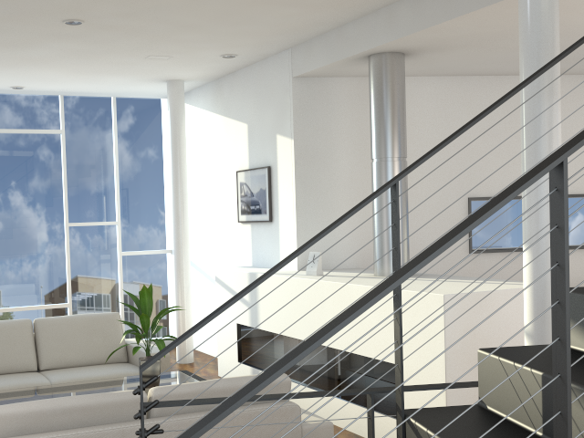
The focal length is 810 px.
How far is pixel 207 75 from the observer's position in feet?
21.8

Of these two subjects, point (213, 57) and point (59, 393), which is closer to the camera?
point (59, 393)

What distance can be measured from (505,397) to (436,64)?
3.57 metres

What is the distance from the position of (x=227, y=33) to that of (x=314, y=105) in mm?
899

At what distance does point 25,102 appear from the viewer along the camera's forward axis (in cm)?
722

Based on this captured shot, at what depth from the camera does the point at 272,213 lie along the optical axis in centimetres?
604

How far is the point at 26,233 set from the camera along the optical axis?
7212mm

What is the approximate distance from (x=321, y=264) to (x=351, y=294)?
72cm

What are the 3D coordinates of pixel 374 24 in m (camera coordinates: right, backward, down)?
(0.48, -4.80, -1.13)

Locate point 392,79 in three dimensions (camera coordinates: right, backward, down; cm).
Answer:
(60, -496, -84)

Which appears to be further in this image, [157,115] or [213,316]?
[157,115]

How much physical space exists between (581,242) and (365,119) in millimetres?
1931

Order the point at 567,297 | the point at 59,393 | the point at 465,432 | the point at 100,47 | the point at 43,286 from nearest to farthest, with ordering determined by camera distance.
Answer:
the point at 567,297, the point at 465,432, the point at 59,393, the point at 100,47, the point at 43,286

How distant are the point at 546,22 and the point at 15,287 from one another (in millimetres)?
5447

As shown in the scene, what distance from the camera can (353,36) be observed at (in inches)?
197

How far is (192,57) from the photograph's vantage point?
5.90 meters

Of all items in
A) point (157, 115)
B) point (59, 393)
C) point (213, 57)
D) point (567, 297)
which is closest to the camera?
point (567, 297)

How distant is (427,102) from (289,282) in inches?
68.9

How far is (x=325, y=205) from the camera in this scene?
18.9ft

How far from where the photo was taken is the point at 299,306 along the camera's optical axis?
5068mm

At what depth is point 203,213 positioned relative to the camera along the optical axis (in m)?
7.23

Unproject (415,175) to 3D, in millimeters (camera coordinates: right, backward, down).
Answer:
(883, -5906, -309)

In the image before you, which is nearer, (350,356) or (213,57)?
(350,356)
